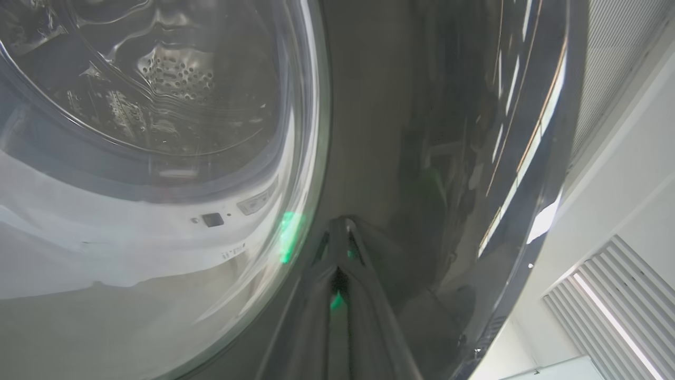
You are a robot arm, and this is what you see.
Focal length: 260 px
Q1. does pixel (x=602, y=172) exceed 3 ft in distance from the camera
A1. yes

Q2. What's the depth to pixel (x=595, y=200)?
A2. 5.3 ft

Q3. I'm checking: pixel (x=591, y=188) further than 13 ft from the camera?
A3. no

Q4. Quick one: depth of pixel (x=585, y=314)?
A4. 5.6 ft

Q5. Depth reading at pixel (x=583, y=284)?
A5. 5.6 ft

